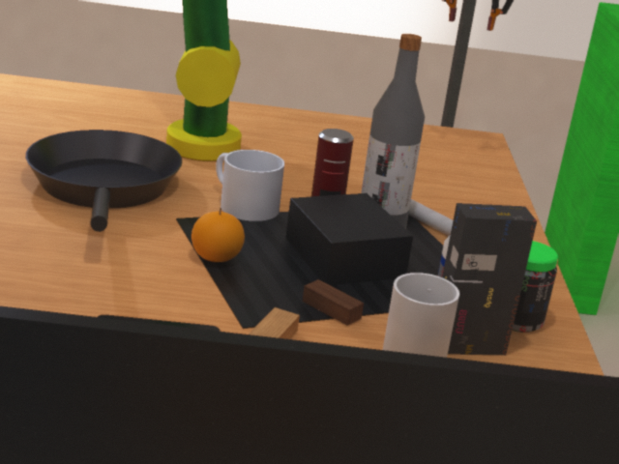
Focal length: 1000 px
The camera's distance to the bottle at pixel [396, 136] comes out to 4.7 ft.
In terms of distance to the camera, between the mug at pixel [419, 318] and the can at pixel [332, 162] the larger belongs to the can.
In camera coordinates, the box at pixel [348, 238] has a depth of 4.4 ft.
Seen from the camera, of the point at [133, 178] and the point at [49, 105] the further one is the point at [49, 105].
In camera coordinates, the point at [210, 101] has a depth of 5.5 ft.
